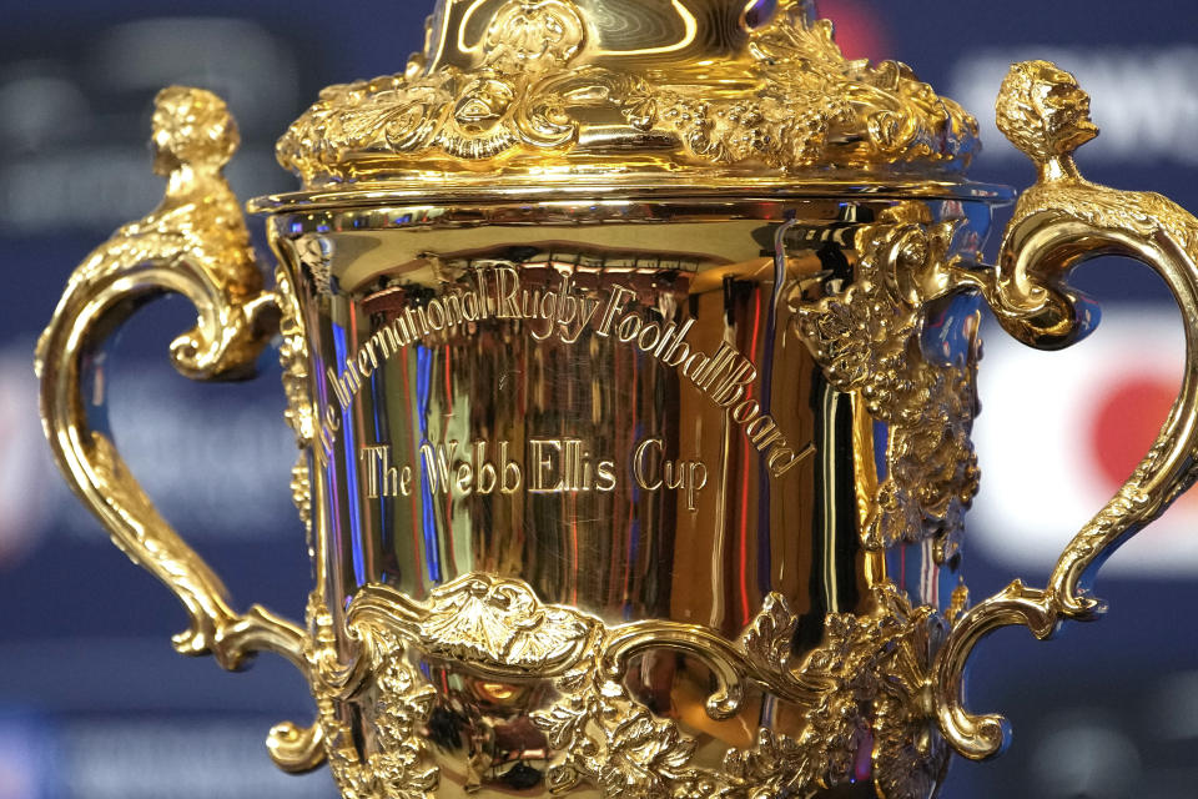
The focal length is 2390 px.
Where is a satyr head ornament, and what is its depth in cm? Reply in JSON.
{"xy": [1043, 110], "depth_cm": 43.7}
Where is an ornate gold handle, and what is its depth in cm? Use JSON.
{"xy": [206, 351], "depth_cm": 49.0}
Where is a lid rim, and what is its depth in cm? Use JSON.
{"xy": [620, 196], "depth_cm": 41.6}
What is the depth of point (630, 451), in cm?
42.8
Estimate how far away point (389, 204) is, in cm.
43.0
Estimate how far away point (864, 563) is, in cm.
44.1
